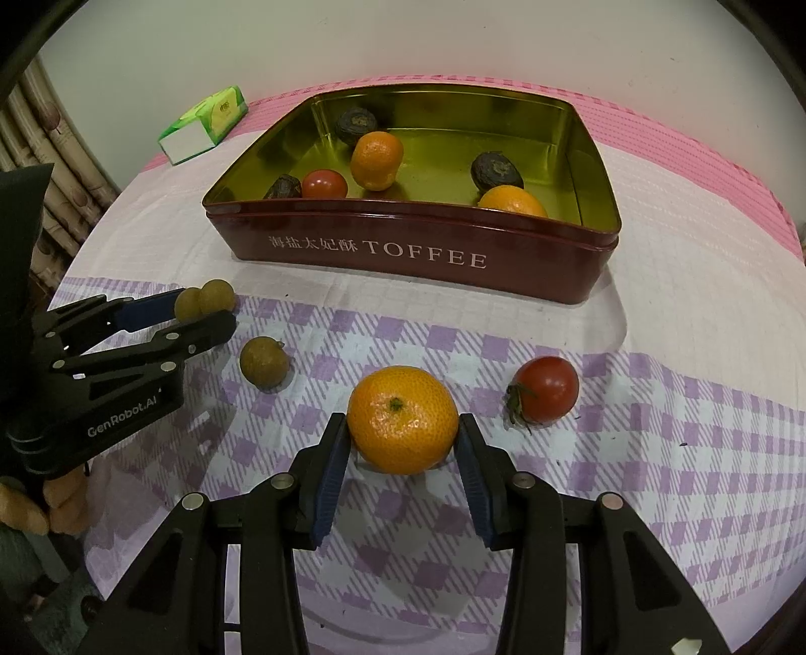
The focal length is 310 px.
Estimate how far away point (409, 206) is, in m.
0.120
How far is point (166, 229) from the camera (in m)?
0.239
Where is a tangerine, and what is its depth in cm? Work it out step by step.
Position in the image: (403, 418)
Edge pixels: (346, 420), (458, 420)
Apparent span = 458 − 346 = 112 px
True span ≈ 4.0 cm
Distance = focal length × true span ÷ apparent span = 310 × 4.0 ÷ 112 = 11.1 cm
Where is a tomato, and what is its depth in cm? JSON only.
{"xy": [546, 388], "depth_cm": 10.7}
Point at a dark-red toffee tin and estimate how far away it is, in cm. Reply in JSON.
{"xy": [433, 252], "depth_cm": 14.2}
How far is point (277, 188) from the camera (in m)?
0.174
